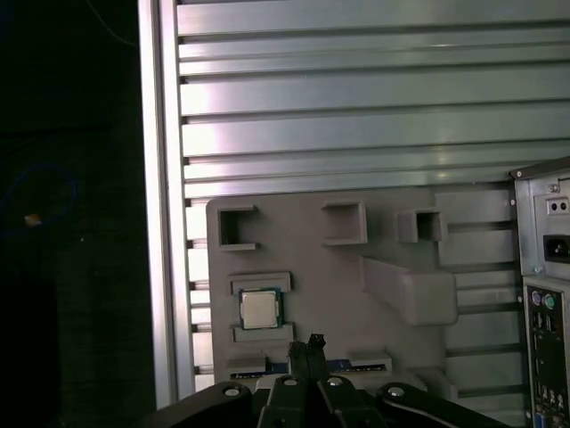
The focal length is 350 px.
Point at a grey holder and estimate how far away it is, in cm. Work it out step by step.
Pixel: (424, 298)
Endpoints: (403, 319), (412, 271)
Apparent size = √((412 - 403)² + (319 - 271)²) = 49 px
True size ≈ 2.8 cm
Distance from the camera = focal length · true size / apparent size = 350 · 2.8 / 49 = 20.0 cm
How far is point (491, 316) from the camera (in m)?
0.342
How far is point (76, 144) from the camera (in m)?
1.196
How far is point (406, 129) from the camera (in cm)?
34.6
